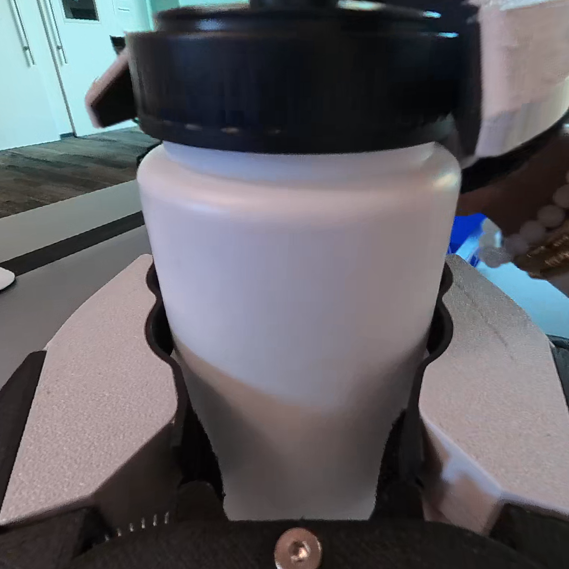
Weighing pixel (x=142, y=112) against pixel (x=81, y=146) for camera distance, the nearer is pixel (x=142, y=112).
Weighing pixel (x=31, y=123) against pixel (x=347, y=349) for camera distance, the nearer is pixel (x=347, y=349).
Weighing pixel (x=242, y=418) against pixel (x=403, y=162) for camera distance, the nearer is pixel (x=403, y=162).
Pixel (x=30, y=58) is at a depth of 4188 millimetres.
